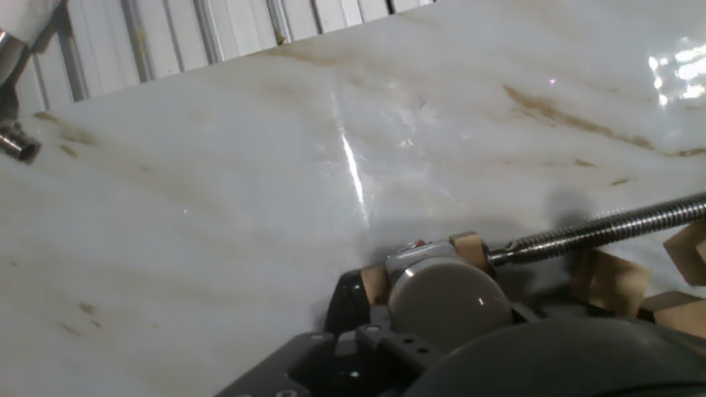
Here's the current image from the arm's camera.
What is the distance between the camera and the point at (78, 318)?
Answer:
That's 12.4 in.
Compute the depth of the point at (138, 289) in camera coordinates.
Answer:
The point at (138, 289) sits about 12.4 in away.
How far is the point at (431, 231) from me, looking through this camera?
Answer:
It's 12.2 in away.
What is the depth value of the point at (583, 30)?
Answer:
About 12.1 in.
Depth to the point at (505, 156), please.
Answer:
The depth is 12.2 in.
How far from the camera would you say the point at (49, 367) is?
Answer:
Close to 12.4 in.
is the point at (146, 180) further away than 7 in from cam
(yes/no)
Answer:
Yes
